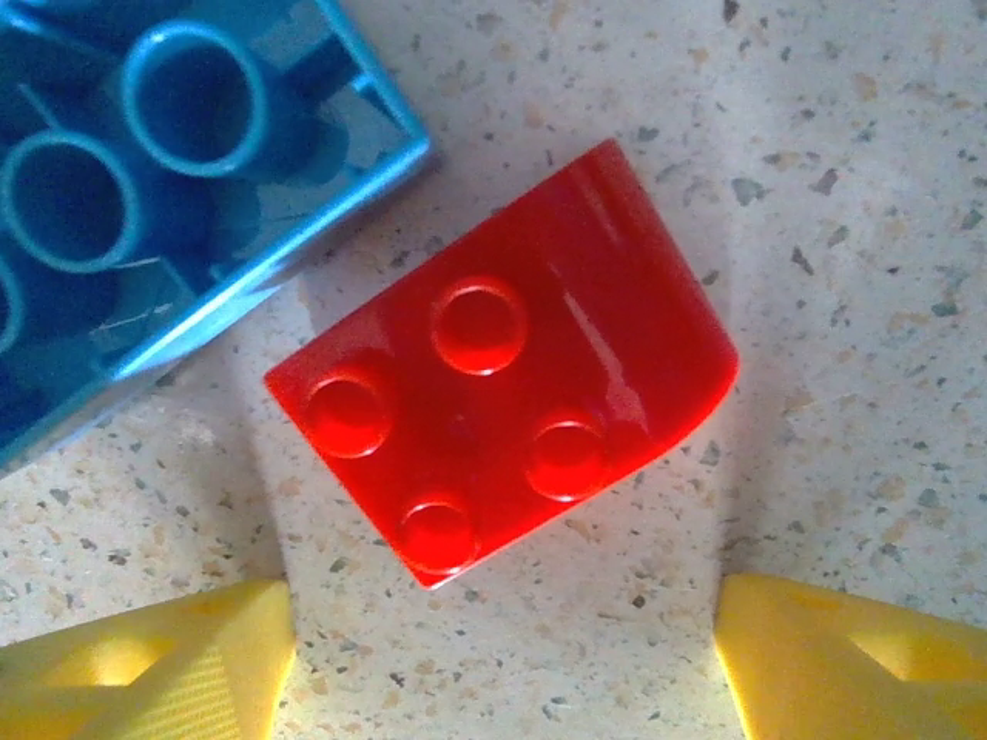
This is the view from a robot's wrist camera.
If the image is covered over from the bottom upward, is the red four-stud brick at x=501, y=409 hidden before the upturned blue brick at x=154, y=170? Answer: yes
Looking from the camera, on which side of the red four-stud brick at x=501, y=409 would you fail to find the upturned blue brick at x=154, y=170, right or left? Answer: right
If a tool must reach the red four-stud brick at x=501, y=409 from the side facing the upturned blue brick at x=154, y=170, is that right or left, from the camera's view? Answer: left
